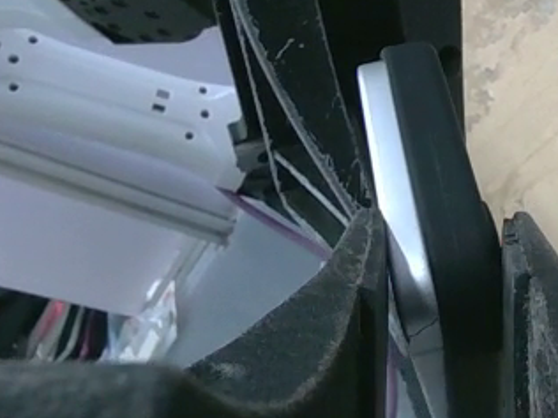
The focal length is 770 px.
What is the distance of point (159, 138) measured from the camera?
1.755 feet

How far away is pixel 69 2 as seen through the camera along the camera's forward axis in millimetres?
358

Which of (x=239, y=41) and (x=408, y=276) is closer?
(x=408, y=276)

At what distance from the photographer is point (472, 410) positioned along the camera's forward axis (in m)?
0.138

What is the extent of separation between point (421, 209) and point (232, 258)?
2.608 feet

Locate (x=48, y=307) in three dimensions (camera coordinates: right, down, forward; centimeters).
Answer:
(-44.9, 19.5, 171.4)

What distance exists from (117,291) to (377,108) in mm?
1071

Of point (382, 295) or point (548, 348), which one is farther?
point (382, 295)

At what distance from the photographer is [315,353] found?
83 millimetres

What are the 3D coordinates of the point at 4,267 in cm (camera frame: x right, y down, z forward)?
(-35.6, 7.5, 114.5)

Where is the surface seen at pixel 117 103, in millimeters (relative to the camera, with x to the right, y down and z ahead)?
(-101, -69, 528)

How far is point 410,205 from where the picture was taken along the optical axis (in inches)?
5.31

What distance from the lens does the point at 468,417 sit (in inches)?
5.46

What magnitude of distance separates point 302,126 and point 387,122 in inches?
2.96

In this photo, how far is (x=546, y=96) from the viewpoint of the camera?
1.695 feet

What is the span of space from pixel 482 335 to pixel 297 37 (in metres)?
0.108

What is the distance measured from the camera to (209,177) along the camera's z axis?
21.76 inches

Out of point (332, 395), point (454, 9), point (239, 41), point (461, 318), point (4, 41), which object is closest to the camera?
point (332, 395)

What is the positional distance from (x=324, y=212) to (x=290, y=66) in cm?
6.2

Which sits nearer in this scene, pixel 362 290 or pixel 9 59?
pixel 362 290

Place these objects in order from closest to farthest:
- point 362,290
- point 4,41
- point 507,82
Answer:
point 362,290
point 4,41
point 507,82

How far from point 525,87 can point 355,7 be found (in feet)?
1.188

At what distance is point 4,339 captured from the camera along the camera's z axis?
180.4cm
